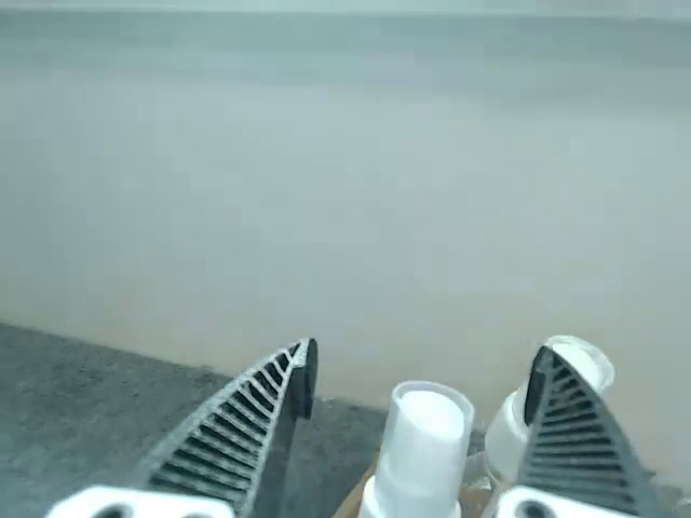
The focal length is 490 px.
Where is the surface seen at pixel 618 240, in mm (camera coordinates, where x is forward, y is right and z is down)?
(258, 137, -10)

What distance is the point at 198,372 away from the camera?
1.210 feet

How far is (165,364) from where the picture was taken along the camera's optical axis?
0.377 metres

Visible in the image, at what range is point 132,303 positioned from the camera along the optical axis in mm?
374

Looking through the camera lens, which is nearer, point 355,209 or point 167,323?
point 355,209

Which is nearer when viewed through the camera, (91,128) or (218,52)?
(218,52)

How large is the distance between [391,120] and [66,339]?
325mm

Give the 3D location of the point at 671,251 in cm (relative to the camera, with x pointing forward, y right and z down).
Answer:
(25.2, 16.1, -0.4)

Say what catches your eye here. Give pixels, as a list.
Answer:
- capped bottles (422, 438)

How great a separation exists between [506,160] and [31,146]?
333 mm

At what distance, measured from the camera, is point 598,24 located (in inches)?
8.87

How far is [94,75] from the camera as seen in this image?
0.321 meters

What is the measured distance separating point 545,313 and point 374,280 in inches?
4.07

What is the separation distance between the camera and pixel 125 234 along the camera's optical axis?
35.5 centimetres

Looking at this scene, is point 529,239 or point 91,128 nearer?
point 529,239

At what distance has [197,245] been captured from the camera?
0.340 metres

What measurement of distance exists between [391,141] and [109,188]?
20.8cm

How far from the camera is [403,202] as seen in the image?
287 mm
